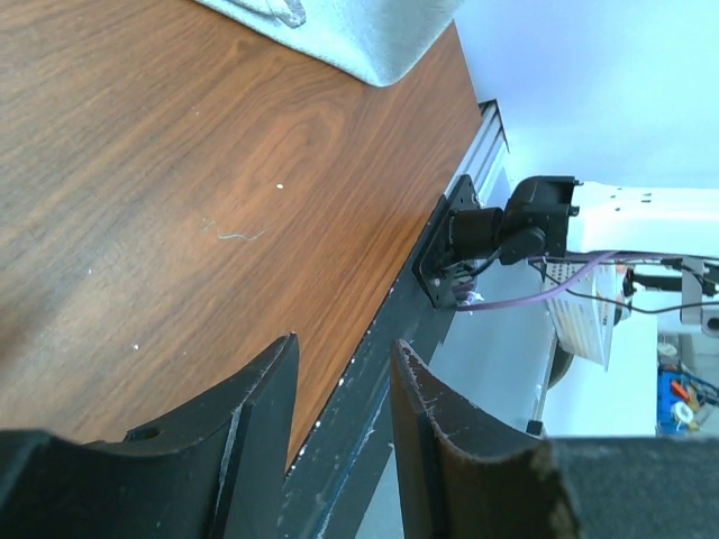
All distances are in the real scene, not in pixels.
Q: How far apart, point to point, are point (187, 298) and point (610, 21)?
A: The distance is about 643 millimeters.
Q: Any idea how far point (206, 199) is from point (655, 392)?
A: Roughly 2751 millimeters in a straight line.
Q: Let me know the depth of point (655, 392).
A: Around 2350 millimeters.
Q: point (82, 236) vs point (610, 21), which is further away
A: Point (610, 21) is the farther one.
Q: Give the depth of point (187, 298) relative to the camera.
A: Estimated at 263 millimeters.
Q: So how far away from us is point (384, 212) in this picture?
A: Close to 447 millimeters.
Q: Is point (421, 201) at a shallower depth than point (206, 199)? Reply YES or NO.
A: NO
